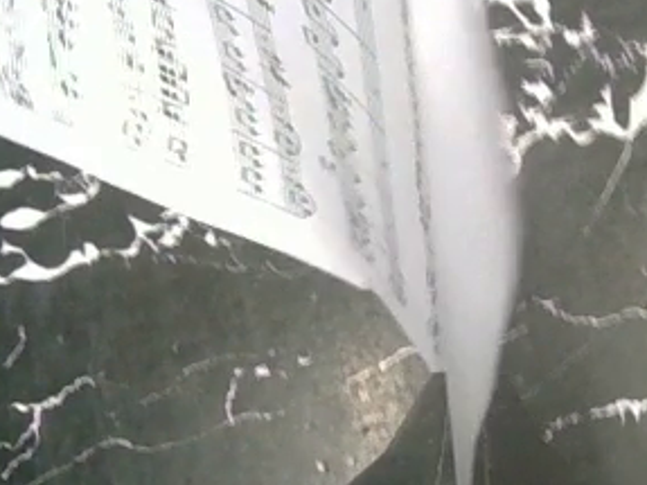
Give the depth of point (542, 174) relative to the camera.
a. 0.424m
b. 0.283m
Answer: b.
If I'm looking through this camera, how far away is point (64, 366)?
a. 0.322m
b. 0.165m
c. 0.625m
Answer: a.
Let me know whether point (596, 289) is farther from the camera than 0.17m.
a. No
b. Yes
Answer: b.
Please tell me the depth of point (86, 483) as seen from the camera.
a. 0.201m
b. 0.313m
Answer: b.
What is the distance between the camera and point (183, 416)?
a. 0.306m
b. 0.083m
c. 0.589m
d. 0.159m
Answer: a.
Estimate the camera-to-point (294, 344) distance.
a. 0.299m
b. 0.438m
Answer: a.
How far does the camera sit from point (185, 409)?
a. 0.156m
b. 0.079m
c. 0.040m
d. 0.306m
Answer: d.
